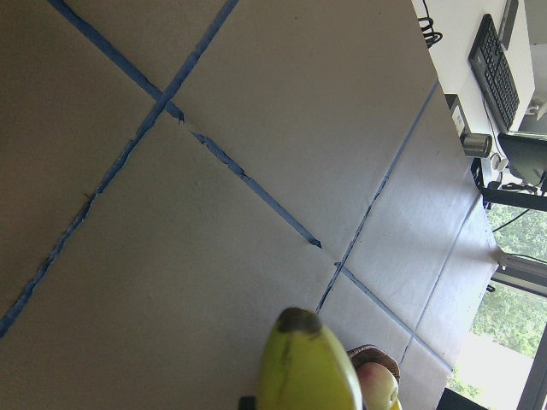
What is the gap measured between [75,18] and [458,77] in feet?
3.084

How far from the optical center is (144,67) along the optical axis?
351mm

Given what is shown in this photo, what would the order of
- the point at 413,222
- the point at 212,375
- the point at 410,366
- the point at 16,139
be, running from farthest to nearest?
the point at 410,366, the point at 413,222, the point at 212,375, the point at 16,139

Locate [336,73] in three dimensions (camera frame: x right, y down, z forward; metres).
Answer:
(0.084, -0.179, 0.533)

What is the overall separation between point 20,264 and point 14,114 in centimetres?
11.7

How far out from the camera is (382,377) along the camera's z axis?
0.697 meters

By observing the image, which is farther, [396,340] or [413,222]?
[396,340]

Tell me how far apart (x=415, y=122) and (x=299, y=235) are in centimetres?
33.1

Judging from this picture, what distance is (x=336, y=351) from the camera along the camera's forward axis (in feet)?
1.114

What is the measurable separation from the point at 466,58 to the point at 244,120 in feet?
2.669

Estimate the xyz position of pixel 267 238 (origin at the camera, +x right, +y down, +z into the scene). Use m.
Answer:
(-0.008, 0.040, 0.509)

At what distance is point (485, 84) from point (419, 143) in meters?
0.540

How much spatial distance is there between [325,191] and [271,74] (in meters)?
0.191

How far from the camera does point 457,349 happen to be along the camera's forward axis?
3.876 feet

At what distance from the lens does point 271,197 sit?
0.498 m

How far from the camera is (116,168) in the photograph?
0.353 meters

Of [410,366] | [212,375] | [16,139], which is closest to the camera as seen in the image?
[16,139]

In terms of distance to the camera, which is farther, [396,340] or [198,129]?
[396,340]

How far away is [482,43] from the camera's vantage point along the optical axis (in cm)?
103.6

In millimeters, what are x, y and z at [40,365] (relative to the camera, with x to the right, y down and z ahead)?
(-202, 137, 343)

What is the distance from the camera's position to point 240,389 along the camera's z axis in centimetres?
53.4

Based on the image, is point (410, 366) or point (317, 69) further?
point (410, 366)

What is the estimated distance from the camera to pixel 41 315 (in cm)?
33.6
